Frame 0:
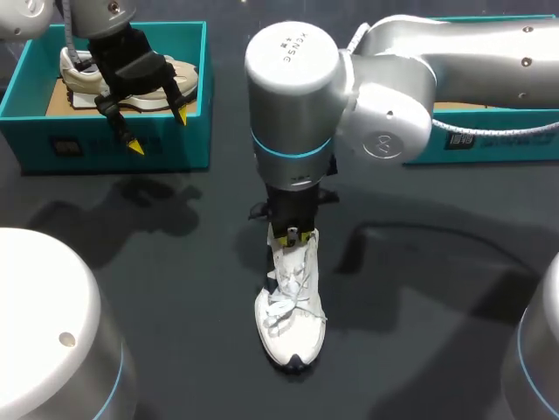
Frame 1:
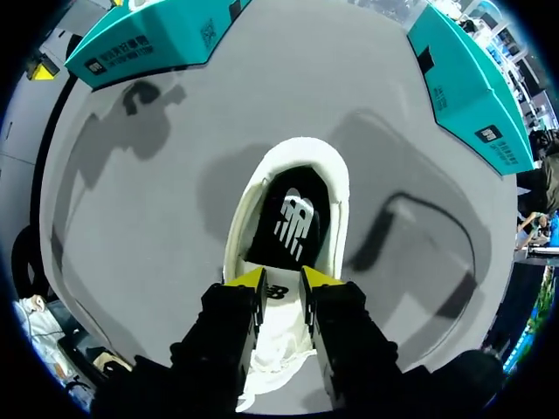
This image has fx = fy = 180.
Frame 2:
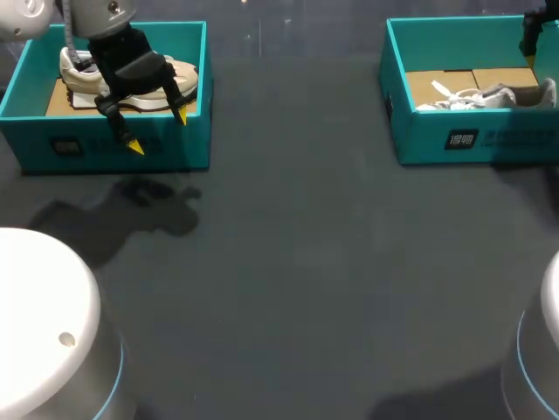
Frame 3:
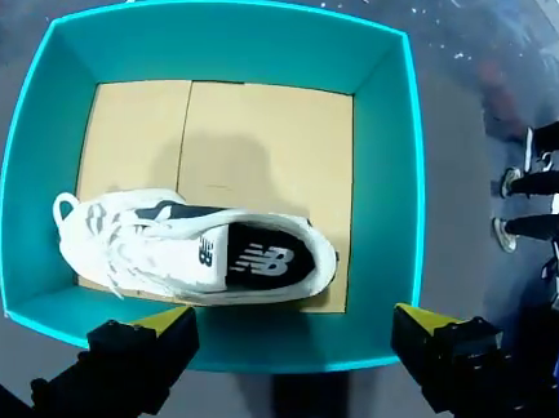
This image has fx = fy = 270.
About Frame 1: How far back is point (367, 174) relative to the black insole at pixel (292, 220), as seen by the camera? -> ~5.4 centimetres.
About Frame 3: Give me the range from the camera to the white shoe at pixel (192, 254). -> ~20.4 centimetres.
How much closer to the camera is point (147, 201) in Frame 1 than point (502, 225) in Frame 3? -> 104.2 centimetres.
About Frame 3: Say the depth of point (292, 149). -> ~32.5 centimetres.
